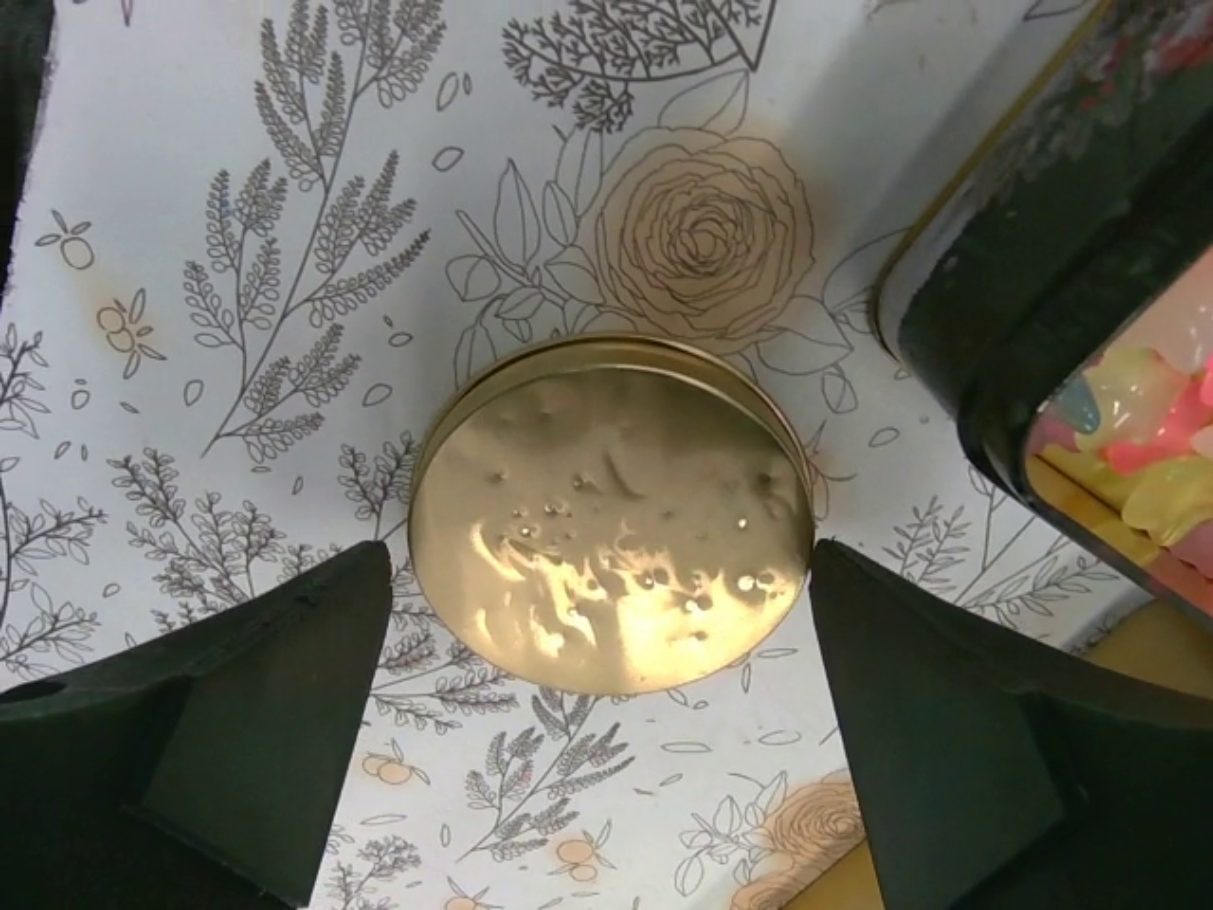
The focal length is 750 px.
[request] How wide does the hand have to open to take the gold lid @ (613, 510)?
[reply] about 8 cm
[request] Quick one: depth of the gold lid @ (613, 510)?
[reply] about 14 cm
